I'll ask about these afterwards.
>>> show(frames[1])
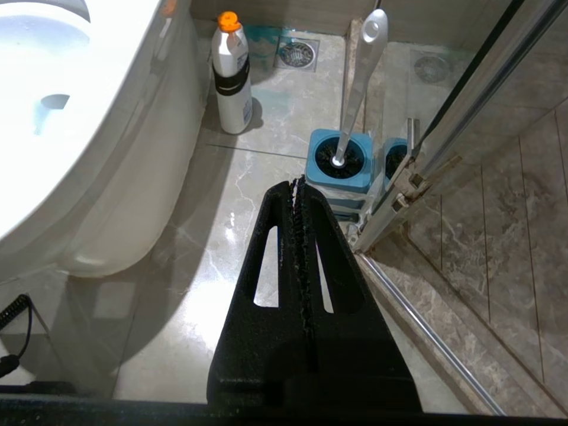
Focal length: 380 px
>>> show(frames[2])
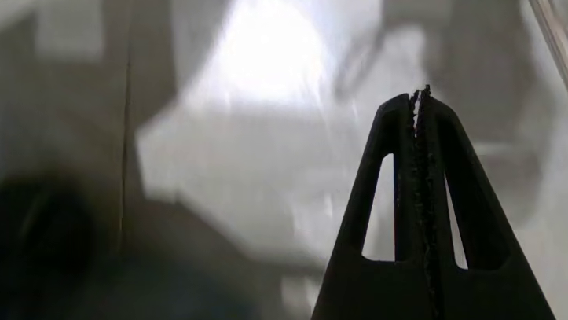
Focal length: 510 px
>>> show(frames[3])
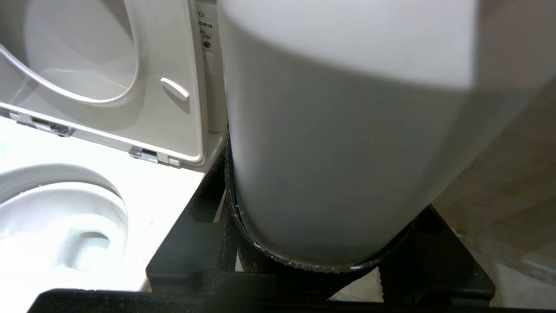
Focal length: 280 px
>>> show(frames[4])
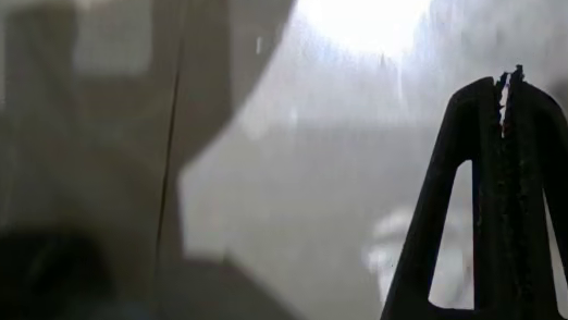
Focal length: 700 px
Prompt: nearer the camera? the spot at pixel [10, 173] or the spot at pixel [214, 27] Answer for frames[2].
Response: spot at pixel [214, 27]

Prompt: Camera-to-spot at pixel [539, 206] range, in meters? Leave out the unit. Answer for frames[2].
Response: 0.540

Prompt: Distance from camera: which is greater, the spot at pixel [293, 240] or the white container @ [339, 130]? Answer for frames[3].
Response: spot at pixel [293, 240]

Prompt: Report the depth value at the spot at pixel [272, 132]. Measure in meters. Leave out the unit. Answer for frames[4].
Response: 0.620

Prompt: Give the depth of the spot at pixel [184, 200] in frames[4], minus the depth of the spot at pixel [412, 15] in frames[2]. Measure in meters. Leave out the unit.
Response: 0.184

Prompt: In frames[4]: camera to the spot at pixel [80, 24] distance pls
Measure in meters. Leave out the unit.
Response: 0.649

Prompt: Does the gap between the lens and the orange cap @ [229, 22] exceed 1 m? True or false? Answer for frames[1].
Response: false

